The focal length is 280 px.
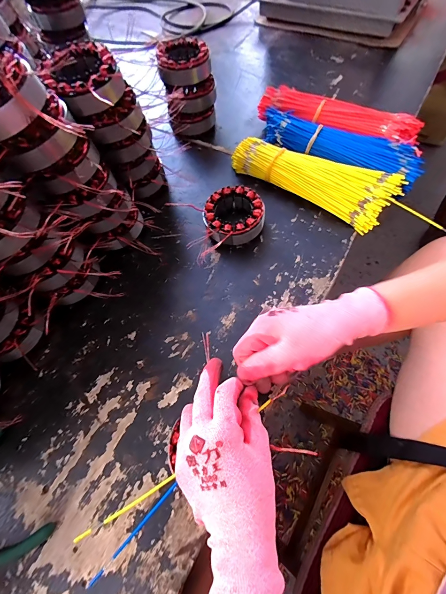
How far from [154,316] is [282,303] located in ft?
0.568

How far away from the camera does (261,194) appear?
0.461 m

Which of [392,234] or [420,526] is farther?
[392,234]

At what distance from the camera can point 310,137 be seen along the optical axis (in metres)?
0.436

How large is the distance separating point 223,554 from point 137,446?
0.143m

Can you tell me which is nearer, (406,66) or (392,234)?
(406,66)

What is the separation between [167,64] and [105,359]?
1.475ft

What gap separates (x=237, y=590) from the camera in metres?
0.188

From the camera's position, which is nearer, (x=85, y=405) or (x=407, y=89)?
(x=85, y=405)

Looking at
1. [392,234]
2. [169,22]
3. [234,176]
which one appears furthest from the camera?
[392,234]

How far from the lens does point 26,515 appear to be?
0.956 feet

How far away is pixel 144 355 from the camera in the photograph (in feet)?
1.169

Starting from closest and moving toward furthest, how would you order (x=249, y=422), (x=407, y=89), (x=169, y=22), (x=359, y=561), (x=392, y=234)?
(x=249, y=422)
(x=359, y=561)
(x=407, y=89)
(x=169, y=22)
(x=392, y=234)

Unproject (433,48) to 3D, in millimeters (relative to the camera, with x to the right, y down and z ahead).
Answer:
(449, -532, 597)

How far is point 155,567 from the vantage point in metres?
0.259

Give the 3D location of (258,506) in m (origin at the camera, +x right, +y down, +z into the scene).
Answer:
(0.027, 0.155, 0.207)

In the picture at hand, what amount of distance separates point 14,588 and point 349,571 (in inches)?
14.41

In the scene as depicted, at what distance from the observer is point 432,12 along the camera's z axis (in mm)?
663

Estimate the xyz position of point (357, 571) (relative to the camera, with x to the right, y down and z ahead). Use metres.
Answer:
(0.162, 0.331, 0.337)

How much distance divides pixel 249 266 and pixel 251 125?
0.992 ft

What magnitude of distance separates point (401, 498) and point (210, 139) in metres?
0.623

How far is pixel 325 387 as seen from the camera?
845mm

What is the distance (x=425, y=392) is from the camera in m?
0.402
